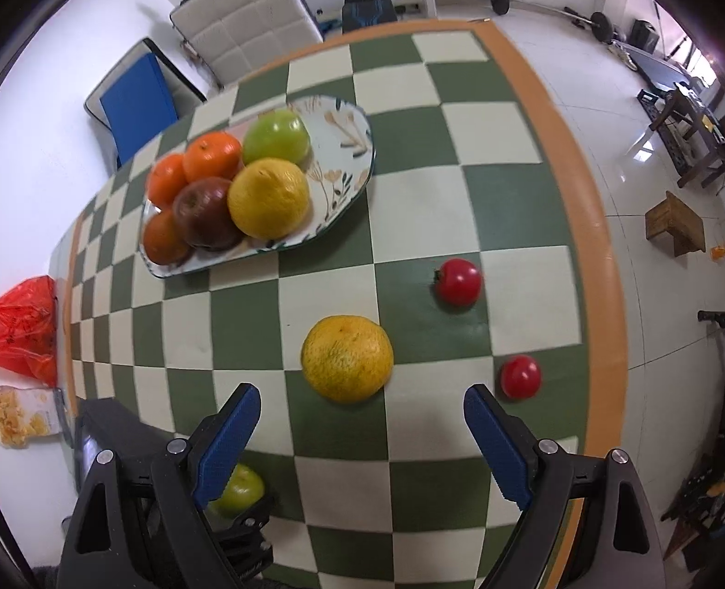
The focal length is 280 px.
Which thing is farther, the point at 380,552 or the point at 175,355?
the point at 175,355

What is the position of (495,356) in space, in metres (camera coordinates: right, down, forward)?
(0.095, 0.043, 0.183)

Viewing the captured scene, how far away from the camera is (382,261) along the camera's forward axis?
212 millimetres

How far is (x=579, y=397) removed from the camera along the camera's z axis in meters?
0.161

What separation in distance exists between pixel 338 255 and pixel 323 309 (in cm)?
4.4

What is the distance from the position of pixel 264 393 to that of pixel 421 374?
131 millimetres

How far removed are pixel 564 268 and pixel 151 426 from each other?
1.526 feet

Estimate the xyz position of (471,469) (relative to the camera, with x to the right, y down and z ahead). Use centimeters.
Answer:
(8.3, 13.2, 17.4)

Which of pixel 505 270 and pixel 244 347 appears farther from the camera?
pixel 244 347

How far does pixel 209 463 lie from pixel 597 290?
0.846 feet

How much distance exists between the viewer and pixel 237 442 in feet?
0.278

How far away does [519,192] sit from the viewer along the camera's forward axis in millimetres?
193

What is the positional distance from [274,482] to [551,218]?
327 mm

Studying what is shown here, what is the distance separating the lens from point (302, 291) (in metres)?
0.224

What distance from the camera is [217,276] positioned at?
248mm

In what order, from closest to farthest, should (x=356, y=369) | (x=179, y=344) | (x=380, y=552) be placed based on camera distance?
(x=356, y=369) < (x=380, y=552) < (x=179, y=344)

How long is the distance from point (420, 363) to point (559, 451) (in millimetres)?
135

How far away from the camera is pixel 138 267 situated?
11.39 inches

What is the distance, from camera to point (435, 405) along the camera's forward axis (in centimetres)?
18.9

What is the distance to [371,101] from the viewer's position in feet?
0.775

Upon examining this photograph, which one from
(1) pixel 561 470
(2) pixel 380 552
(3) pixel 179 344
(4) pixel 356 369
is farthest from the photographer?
(3) pixel 179 344

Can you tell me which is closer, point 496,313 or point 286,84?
point 496,313

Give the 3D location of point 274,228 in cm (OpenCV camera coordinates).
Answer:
(-6.1, -4.7, 18.9)
